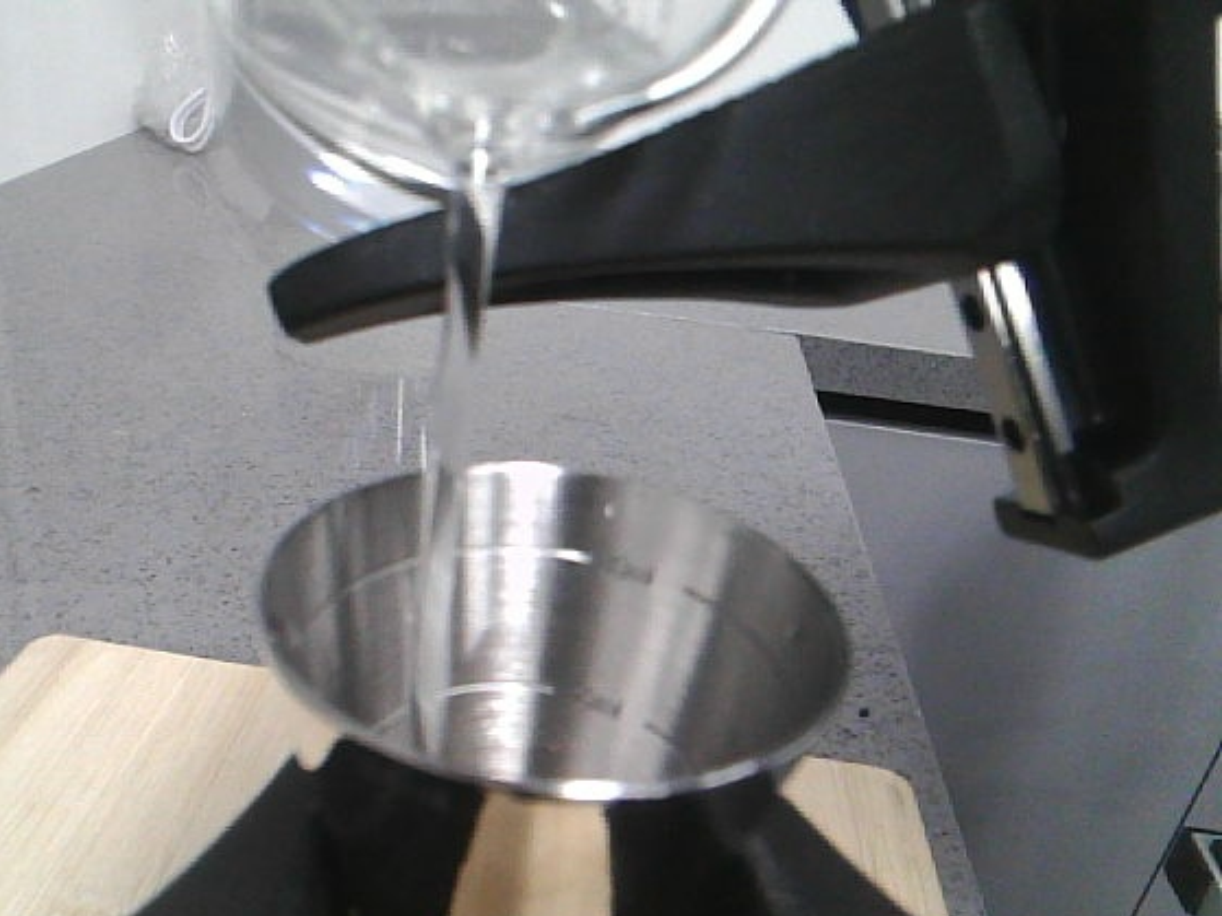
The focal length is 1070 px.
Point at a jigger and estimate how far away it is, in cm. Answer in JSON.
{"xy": [530, 853], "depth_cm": 7.0}
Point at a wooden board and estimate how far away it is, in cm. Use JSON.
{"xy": [101, 764], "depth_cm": 29.5}
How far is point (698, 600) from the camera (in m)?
0.101
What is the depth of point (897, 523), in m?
0.820
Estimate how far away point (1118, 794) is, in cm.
91.4
